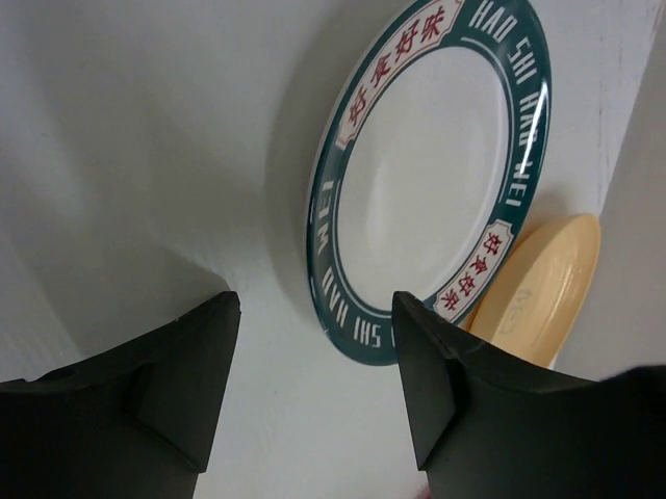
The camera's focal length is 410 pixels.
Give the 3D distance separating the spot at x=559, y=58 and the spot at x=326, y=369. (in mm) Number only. 234
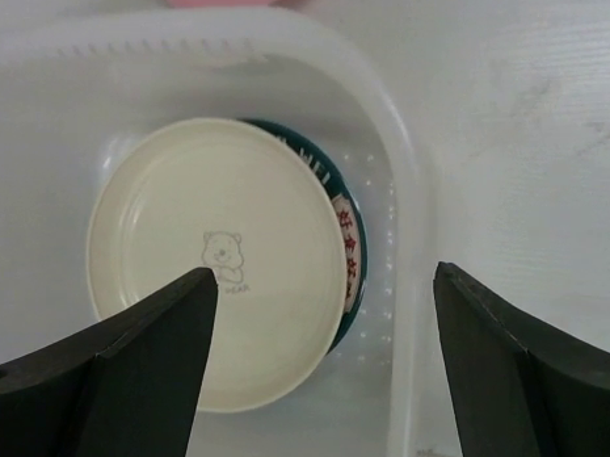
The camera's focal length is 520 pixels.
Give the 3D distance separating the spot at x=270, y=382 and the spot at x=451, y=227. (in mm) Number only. 158
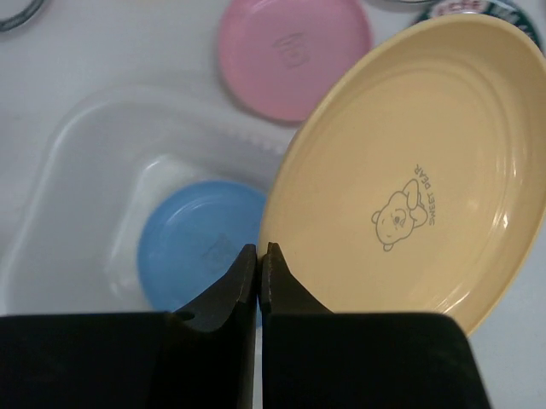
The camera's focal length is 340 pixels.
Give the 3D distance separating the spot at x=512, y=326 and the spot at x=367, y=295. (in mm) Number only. 375
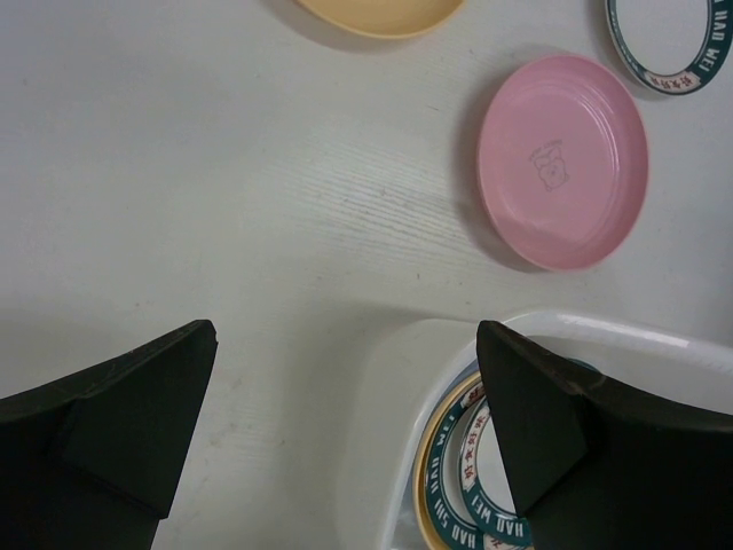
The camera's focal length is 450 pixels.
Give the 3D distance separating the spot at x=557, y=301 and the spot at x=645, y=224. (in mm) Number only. 142
